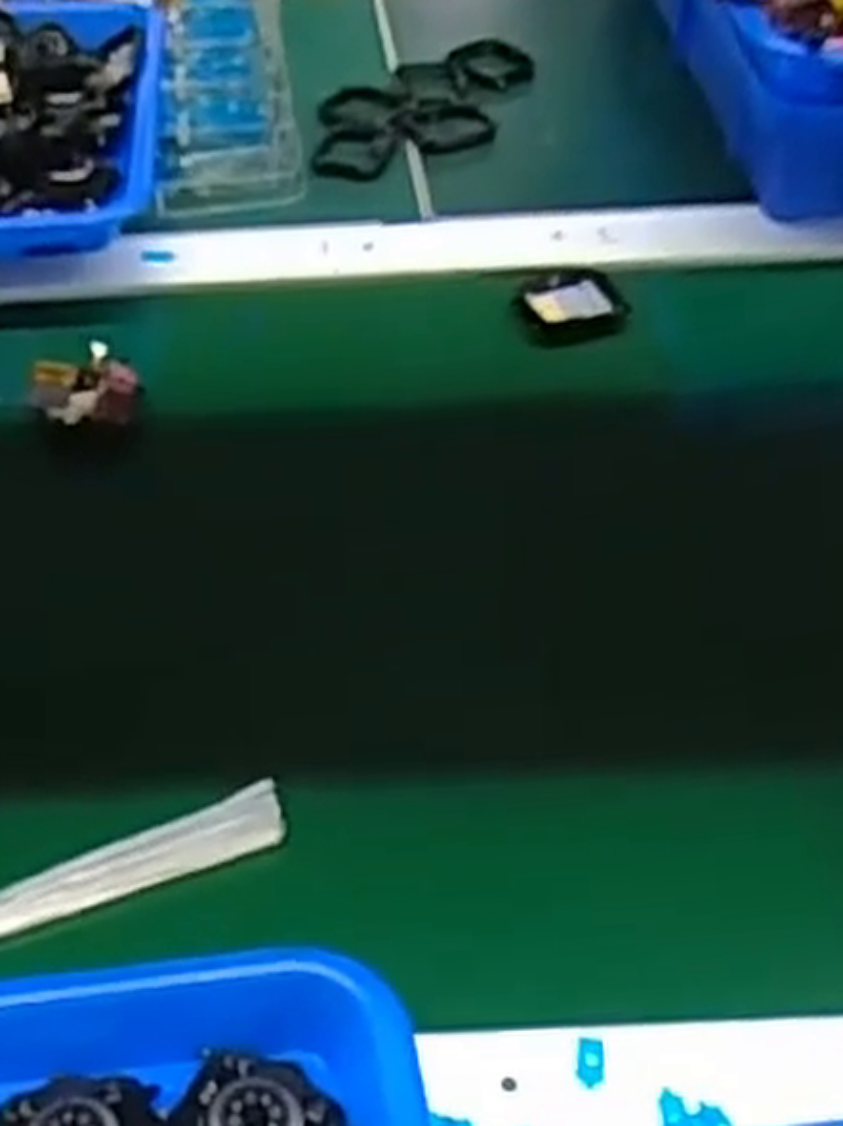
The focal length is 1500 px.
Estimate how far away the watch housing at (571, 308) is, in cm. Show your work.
Edges: (518, 316), (621, 296)
Real size ≈ 4.8 cm
Size in pixels = √((621 − 518)² + (316 − 296)²) = 105 px
Depth = focal length × real size ÷ size in pixels = 1500 × 4.8 ÷ 105 = 68.6 cm
